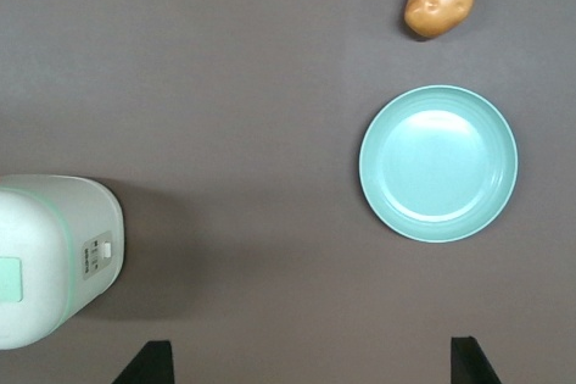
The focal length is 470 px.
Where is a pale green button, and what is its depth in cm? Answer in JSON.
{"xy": [6, 266], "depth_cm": 44.3}
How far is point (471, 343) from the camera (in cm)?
13.0
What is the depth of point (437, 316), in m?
0.634
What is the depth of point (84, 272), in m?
0.504
